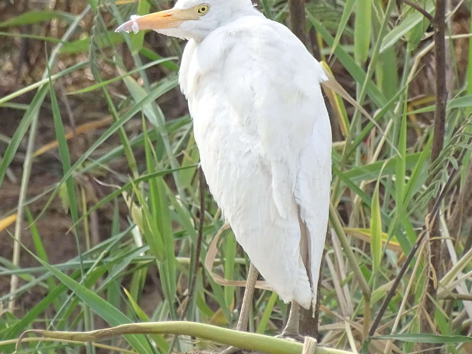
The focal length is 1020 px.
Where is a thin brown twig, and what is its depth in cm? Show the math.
Location: (414, 248)
Opposite edges: (369, 334), (470, 139)
Span in pixels = sqrt((470 - 369)^2 + (334 - 139)^2) = 220 px
Real span: about 20.0 cm
Depth = focal length * real span / span in pixels = 1020 * 20.0 / 220 = 92.7 cm
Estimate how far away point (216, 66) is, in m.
0.950
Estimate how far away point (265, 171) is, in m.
0.892
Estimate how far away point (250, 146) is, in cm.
89.8
